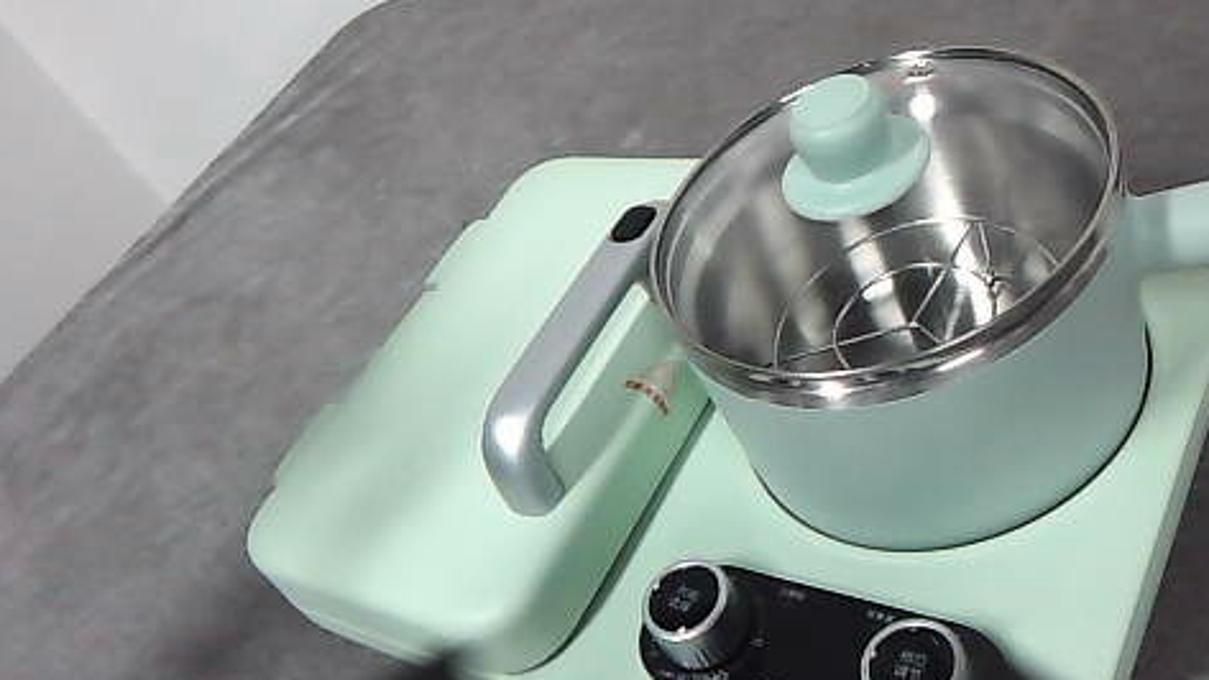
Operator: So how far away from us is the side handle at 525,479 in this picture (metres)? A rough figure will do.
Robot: Roughly 0.42 m from the viewpoint.
